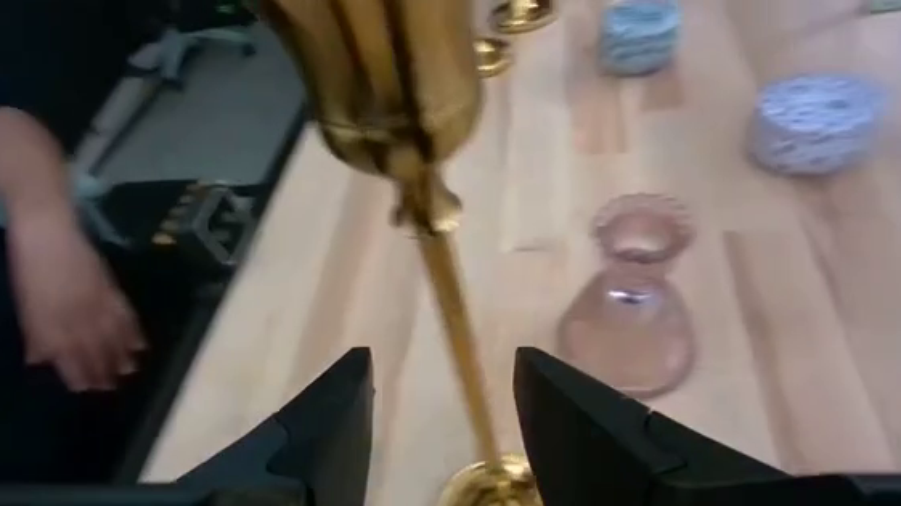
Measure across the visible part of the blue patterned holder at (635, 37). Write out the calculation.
Actual span ≈ 5.7 cm
Edge pixels: (599, 37), (676, 37)
Span in pixels = 676 - 599 = 77 px
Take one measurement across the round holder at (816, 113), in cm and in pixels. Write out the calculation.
Actual span ≈ 6.0 cm
Edge pixels: (815, 76), (815, 174)
Span in pixels = 174 - 76 = 98 px
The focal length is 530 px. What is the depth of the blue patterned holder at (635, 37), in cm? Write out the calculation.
Distance from the camera = focal length * actual span / span in pixels = 530 * 5.7 / 77 = 39.2 cm
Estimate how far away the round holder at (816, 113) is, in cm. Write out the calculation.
Distance from the camera = focal length * actual span / span in pixels = 530 * 6.0 / 98 = 32.4 cm
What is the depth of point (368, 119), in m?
0.082
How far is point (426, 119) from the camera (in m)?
0.082
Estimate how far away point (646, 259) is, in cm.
20.8
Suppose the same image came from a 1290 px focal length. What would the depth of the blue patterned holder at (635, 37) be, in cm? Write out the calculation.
Distance from the camera = focal length * actual span / span in pixels = 1290 * 5.7 / 77 = 95.5 cm
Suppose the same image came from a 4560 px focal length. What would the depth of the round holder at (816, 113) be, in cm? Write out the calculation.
Distance from the camera = focal length * actual span / span in pixels = 4560 * 6.0 / 98 = 279.2 cm
